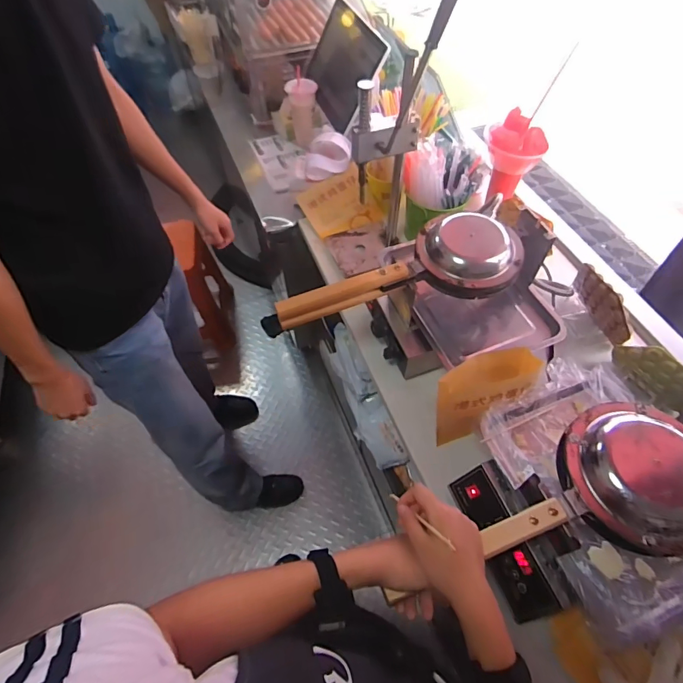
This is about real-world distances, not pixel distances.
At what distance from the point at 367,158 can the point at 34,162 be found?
0.56 meters

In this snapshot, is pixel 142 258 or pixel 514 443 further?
pixel 142 258

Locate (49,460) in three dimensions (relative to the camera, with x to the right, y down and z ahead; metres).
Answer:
(-1.098, 0.447, 1.637)

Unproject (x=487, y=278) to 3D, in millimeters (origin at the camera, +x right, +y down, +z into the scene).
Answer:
(259, -113, 768)

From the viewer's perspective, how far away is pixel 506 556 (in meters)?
0.66

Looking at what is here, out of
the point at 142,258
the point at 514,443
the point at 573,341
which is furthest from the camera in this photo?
the point at 573,341

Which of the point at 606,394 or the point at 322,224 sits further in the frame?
the point at 322,224

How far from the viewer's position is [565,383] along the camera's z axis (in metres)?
0.76

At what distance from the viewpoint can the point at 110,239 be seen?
0.74 meters

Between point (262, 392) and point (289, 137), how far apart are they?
0.94 m

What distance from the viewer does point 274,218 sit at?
3.892 feet

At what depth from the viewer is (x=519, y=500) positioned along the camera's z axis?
67.2cm

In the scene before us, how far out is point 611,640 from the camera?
562mm

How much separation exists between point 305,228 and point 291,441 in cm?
84.5

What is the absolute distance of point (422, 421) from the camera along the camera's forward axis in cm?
84.8

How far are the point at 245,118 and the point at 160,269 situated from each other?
1.04 metres

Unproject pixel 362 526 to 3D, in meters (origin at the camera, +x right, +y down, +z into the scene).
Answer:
(0.071, 0.624, 1.475)

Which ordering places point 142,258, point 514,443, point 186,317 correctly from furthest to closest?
point 186,317 > point 142,258 > point 514,443

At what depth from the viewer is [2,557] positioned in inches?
59.12

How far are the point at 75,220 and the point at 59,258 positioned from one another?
2.64 inches

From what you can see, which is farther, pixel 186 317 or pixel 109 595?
pixel 109 595

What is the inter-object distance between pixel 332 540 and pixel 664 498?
3.659 feet

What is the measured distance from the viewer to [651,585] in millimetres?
600
